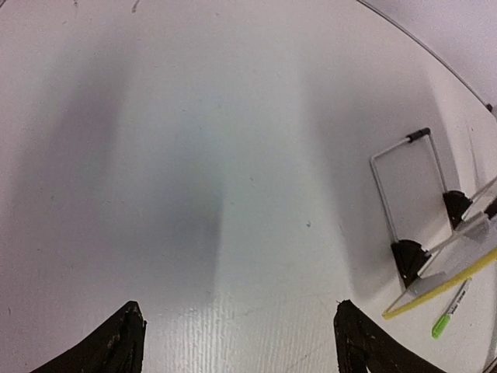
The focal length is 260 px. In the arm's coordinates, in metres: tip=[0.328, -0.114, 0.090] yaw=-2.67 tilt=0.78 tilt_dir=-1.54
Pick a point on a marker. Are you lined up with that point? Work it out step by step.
Marker: pixel (437, 330)
Spot straight below the gripper: (193, 283)
Gap right in the picture ≈ 0.329 m
Gap up in the picture ≈ -0.114 m
Picture right, in the arm's axes = (cos(yaw), sin(yaw)) = (cos(-2.67), sin(-2.67)) = (-0.891, -0.454)
Picture up, in the arm's axes = (-sin(yaw), cos(yaw)) = (0.454, -0.891)
Move = gap right × picture right + gap up × picture up = 0.329 × (-0.891, -0.454) + (-0.114) × (0.454, -0.891) = (-0.345, -0.048) m
New position = tip + move = (0.328, -0.114) + (-0.345, -0.048) = (-0.017, -0.162) m
Length of the move = √((-0.345)² + (-0.048)²) = 0.348 m
Lined up (within 0.02 m)? 0.348 ≥ 0.02, so no
